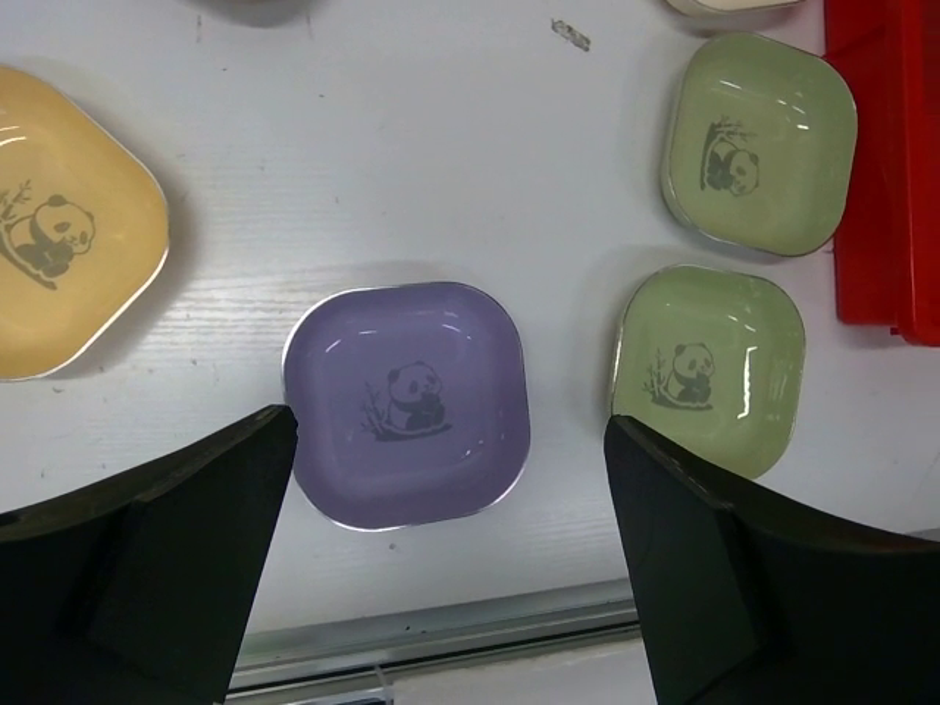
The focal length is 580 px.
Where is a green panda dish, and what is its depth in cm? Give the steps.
Position in the image: (713, 341)
Opposite edges: (616, 350), (799, 387)
Size in pixels = √((799 − 616)² + (387 − 350)²) = 187 px
Real size ≈ 13.7 cm
Distance = focal length × real size ÷ size in pixels = 580 × 13.7 ÷ 187 = 42.5 cm
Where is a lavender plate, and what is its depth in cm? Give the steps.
Position in the image: (406, 378)
Opposite edges: (393, 289), (422, 523)
Size in pixels = √((422 − 393)² + (523 − 289)²) = 236 px
Real size ≈ 14.5 cm
Distance = focal length × real size ÷ size in pixels = 580 × 14.5 ÷ 236 = 35.6 cm
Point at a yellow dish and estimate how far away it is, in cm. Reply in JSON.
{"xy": [82, 209], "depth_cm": 32.7}
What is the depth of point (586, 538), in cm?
40.7
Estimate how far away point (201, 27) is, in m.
0.34
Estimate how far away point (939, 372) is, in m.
0.47
